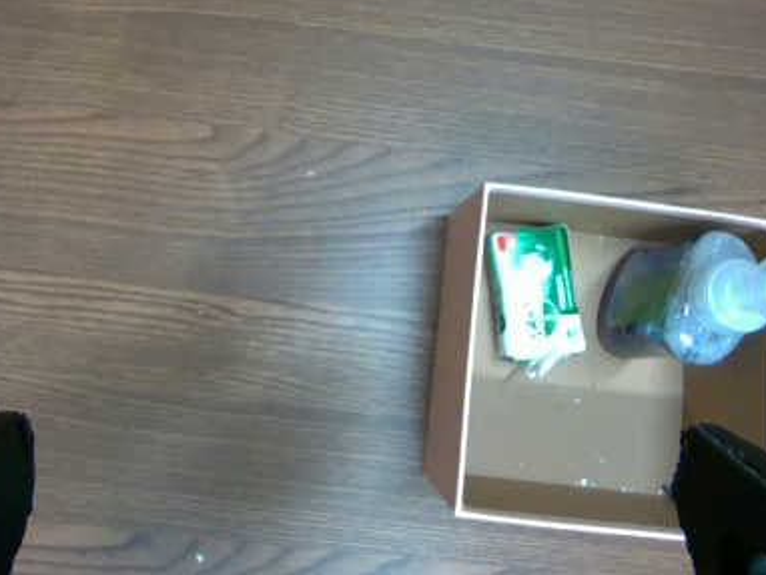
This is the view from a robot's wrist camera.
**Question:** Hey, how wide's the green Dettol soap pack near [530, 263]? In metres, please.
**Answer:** My estimate is 0.056m.

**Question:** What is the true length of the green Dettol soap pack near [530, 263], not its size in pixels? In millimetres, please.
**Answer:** around 104mm

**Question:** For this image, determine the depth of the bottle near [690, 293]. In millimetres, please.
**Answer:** Close to 371mm.

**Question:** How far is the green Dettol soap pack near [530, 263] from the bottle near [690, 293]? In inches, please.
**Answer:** 4.2in or so.

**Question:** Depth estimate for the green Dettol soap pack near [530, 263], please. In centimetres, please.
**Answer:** The camera is 44.6cm from the green Dettol soap pack near [530, 263].

